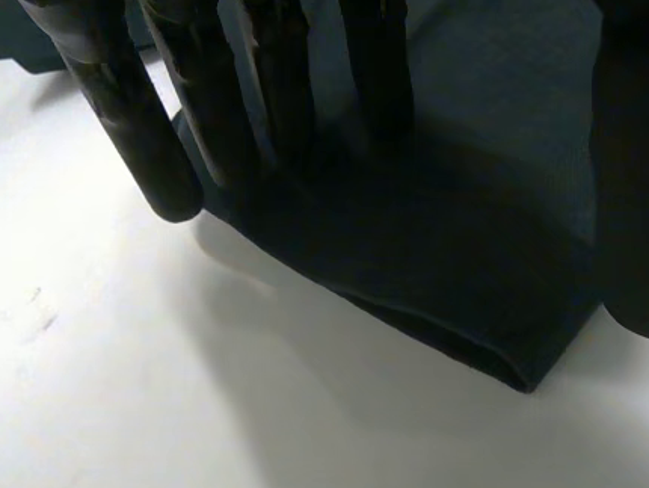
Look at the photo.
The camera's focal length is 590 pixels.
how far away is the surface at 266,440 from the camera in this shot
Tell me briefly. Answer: Approximately 0.202 m.
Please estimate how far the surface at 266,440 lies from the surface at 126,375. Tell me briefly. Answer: Roughly 0.071 m in a straight line.
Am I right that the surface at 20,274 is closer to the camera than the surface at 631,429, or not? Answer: Nope
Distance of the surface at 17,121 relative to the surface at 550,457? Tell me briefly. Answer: Straight line: 0.393 m.
